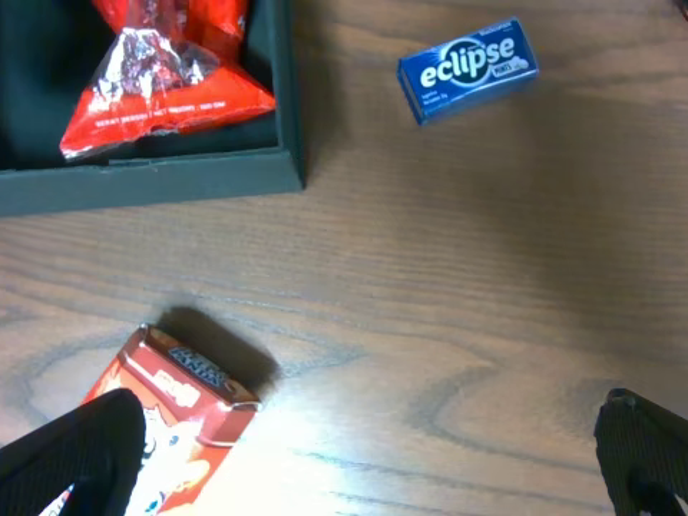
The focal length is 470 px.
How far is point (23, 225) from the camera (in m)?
0.27
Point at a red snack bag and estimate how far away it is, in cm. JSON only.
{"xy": [164, 91], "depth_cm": 23.0}
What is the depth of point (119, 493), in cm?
8.4
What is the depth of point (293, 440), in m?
0.27
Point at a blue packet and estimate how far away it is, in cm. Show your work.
Pixel: (473, 69)
Endpoints: (405, 93), (531, 47)
Apparent size = sqrt((531 - 405)^2 + (93 - 47)^2) = 134 px
Real size ≈ 7.9 cm
Depth = focal length * real size / apparent size = 470 * 7.9 / 134 = 27.7 cm
